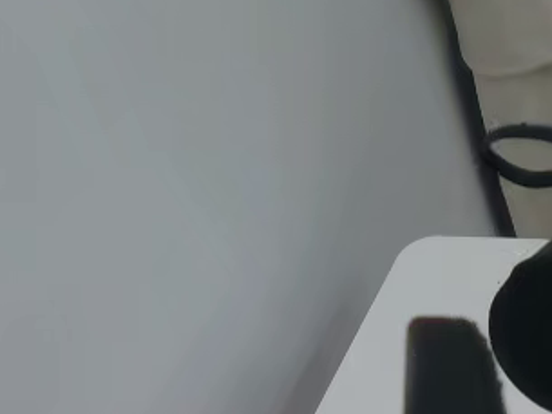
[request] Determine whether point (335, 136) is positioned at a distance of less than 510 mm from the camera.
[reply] no
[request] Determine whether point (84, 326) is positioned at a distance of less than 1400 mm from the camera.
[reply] yes
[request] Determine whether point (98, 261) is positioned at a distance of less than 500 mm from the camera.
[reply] no
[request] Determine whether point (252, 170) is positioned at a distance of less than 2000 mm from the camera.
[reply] yes
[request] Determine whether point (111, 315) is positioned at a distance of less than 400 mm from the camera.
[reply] no
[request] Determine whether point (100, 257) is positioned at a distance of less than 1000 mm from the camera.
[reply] yes
